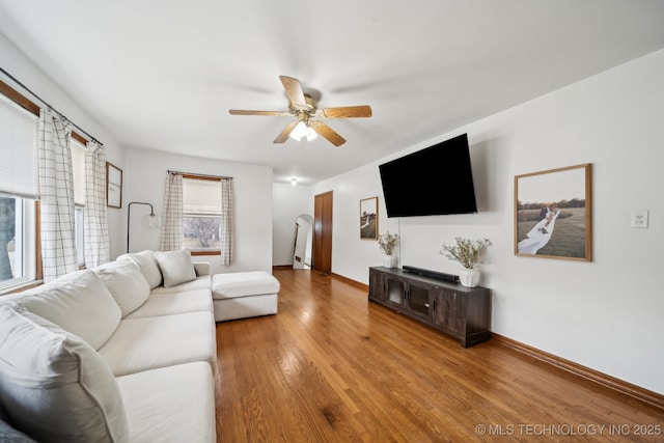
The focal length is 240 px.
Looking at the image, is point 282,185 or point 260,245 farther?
point 282,185

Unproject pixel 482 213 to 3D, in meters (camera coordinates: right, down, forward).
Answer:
(1.74, -0.10, 2.80)

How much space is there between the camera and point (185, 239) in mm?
4473

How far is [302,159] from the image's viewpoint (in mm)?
4438

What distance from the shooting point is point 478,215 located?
2842mm

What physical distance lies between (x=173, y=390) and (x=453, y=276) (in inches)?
114

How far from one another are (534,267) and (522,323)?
22.9 inches

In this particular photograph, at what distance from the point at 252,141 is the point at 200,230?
216 cm

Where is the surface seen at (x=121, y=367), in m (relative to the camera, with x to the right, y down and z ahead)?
(-1.10, 0.76, 1.27)

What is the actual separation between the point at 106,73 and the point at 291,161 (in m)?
2.81

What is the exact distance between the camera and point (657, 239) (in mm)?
1725

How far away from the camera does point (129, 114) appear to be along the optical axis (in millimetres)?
2779

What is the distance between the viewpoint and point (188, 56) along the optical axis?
1.81 m

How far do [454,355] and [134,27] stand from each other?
3595mm

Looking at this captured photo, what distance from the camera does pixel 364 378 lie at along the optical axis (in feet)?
6.36

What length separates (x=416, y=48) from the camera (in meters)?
1.69

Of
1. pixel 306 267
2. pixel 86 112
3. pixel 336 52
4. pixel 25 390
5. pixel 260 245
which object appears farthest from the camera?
pixel 306 267

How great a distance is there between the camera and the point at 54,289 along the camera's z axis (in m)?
1.26

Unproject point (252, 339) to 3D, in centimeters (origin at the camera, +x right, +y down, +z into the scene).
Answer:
(-83, 123, 253)

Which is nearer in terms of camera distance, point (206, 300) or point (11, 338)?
point (11, 338)

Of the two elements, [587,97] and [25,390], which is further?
[587,97]

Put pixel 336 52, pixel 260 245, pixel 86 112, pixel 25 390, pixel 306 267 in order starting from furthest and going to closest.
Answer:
pixel 306 267
pixel 260 245
pixel 86 112
pixel 336 52
pixel 25 390

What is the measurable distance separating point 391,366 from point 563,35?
272 centimetres
